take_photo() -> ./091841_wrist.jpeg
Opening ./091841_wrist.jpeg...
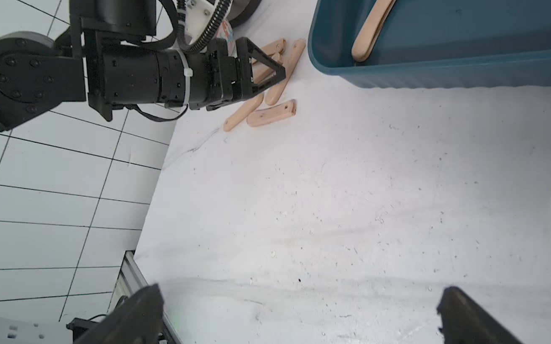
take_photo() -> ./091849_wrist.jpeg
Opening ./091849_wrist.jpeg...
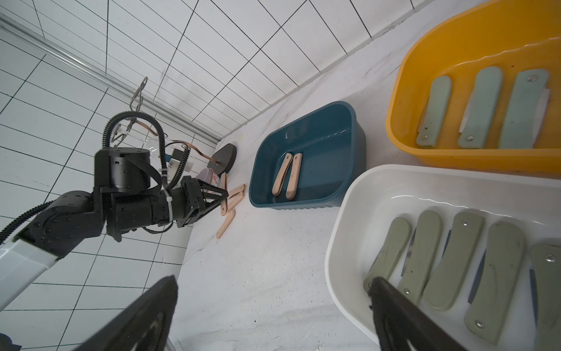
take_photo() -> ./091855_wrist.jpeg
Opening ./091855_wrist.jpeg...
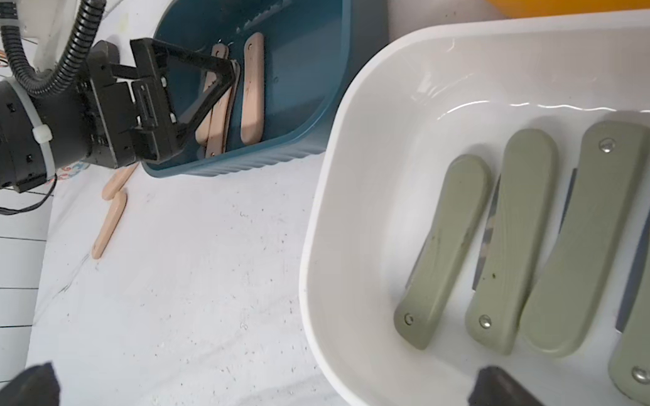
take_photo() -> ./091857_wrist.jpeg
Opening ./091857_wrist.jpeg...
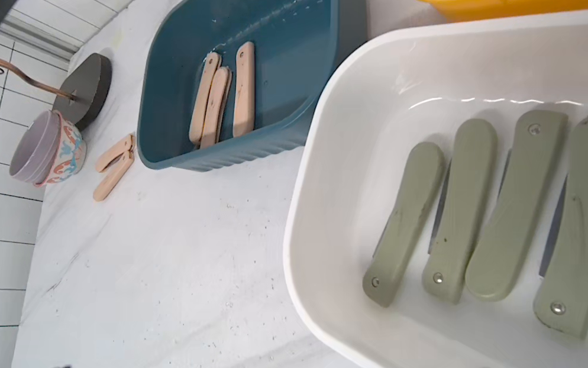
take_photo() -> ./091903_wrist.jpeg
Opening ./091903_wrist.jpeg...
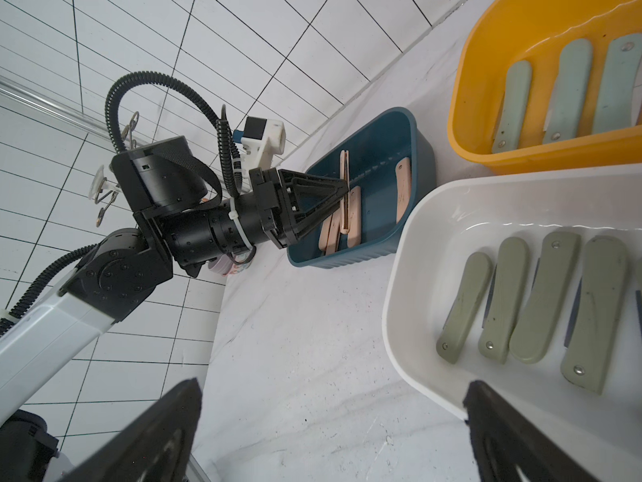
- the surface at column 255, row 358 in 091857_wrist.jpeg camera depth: 0.326 m.
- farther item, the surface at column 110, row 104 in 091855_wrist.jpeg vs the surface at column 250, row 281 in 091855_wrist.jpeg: The surface at column 250, row 281 in 091855_wrist.jpeg.
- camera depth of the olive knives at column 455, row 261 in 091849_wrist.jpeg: 0.198 m.
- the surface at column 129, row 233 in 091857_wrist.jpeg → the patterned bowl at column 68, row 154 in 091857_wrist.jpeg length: 0.211 m.
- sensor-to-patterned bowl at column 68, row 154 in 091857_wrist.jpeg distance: 0.607 m.
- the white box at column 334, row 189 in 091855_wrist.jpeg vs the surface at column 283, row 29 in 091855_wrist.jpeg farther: The surface at column 283, row 29 in 091855_wrist.jpeg.
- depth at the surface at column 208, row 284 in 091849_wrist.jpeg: 0.556 m.
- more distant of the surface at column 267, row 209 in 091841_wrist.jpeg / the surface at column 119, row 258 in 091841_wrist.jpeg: The surface at column 119, row 258 in 091841_wrist.jpeg.
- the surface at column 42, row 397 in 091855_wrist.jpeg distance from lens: 0.087 m.
